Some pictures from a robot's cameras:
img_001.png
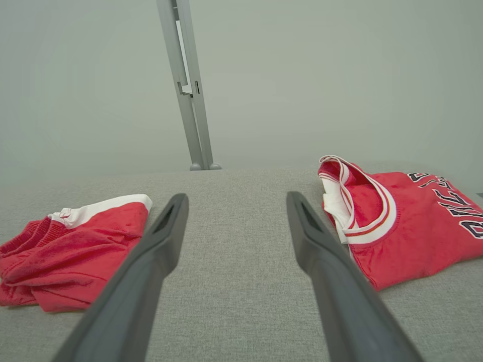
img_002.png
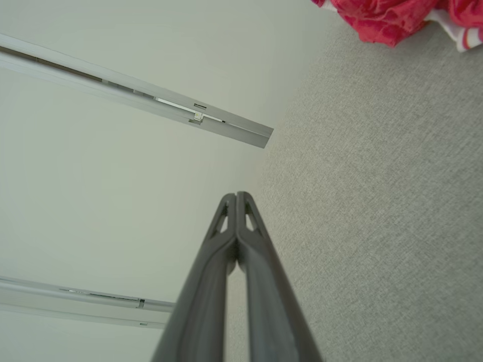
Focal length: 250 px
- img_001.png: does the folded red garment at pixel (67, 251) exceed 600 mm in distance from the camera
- No.
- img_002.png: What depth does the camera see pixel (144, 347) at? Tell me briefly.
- Depth: 1211 mm.
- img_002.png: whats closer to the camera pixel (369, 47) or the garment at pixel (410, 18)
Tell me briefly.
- The garment at pixel (410, 18), I think.
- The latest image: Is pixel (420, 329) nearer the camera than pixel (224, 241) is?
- No.
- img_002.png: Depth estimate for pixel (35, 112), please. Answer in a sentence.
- Pixel (35, 112) sits about 667 mm away.
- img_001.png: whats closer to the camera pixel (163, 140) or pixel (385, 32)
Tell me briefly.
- pixel (385, 32)
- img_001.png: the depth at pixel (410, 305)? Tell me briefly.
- About 240 mm from the camera.
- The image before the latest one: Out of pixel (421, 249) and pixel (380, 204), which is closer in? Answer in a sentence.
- It's pixel (421, 249).
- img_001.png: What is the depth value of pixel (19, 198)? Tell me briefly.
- Maybe 474 mm.
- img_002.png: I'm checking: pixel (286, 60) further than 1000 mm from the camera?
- No.
